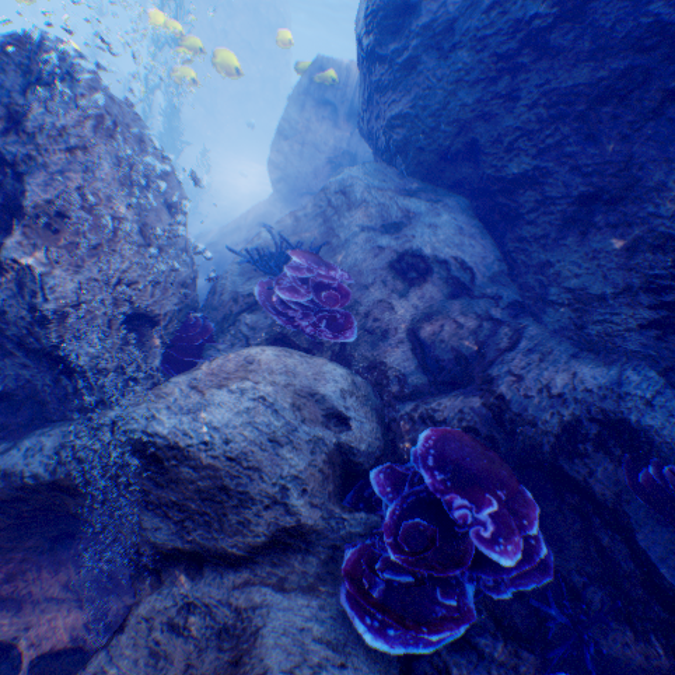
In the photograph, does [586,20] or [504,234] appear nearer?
[586,20]

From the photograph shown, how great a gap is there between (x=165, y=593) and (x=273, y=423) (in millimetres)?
1373

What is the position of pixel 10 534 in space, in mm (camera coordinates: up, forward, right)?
(-1691, 4048, -2781)

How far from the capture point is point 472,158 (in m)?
5.74

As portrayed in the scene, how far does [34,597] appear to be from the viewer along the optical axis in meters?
4.19

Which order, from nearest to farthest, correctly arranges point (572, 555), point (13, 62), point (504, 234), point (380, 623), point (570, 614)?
point (380, 623) < point (570, 614) < point (572, 555) < point (13, 62) < point (504, 234)

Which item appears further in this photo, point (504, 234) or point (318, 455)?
point (504, 234)

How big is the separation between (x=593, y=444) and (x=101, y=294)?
453 cm

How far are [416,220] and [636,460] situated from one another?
398cm

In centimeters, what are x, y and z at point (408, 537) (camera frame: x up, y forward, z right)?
(-139, 306, 50)

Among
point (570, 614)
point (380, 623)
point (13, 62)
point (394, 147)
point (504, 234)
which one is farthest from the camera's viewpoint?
point (394, 147)

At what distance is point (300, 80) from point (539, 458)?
11.0 metres

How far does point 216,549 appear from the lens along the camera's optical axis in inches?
128

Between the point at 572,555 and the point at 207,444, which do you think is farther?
the point at 572,555

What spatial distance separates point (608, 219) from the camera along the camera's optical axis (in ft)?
13.9

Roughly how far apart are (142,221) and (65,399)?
1.86 m

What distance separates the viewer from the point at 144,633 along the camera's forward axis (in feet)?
10.2

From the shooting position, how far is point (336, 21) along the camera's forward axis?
46644 mm

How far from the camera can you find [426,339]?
5.08 meters

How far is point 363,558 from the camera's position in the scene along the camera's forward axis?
10.7 feet

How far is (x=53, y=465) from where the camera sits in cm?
341

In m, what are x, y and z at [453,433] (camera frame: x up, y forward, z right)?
(-0.78, 3.58, 0.95)

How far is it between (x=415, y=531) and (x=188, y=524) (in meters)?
1.62
